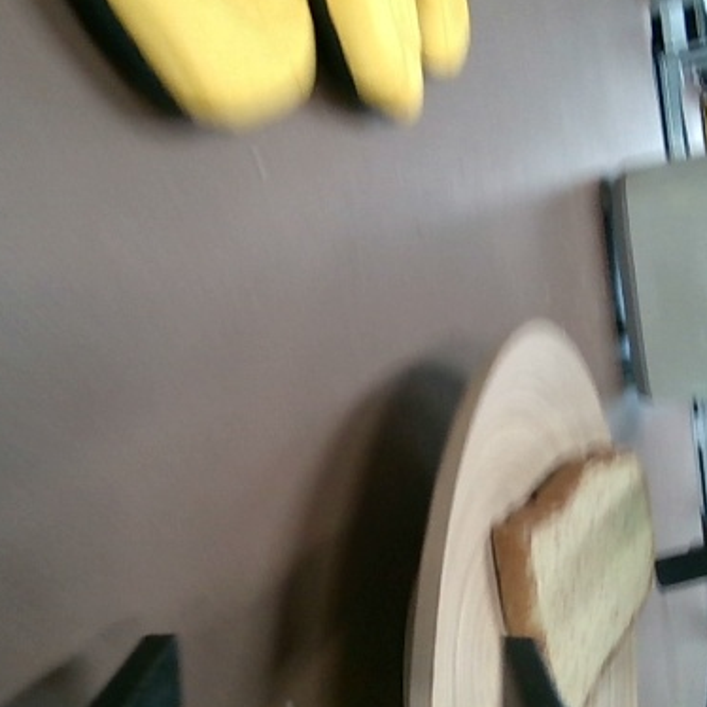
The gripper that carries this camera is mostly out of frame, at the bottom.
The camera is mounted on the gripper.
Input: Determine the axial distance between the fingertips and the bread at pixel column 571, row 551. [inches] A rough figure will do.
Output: 7
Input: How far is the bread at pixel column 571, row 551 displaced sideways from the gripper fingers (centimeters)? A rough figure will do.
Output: 10 to the right
